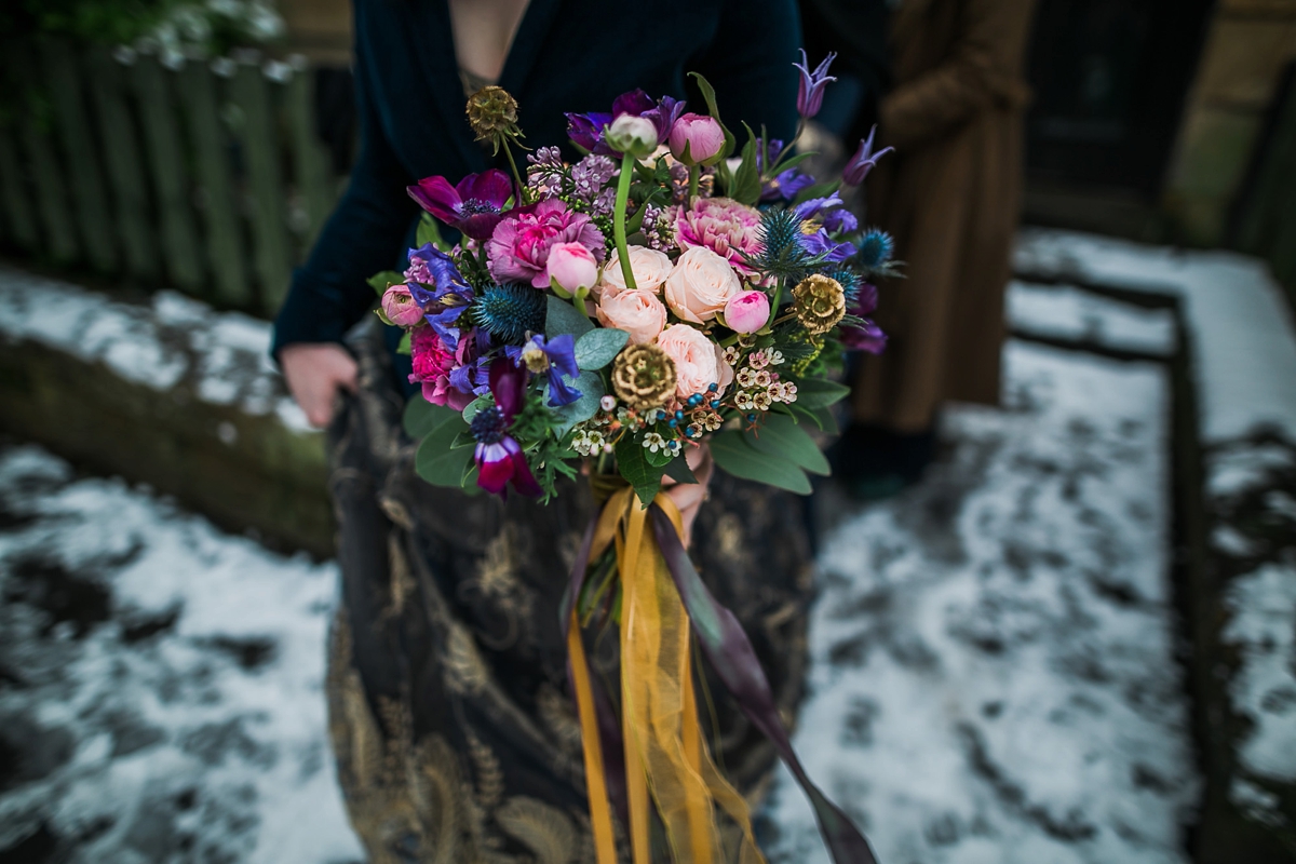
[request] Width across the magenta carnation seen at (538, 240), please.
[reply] Approx. 6 centimetres.
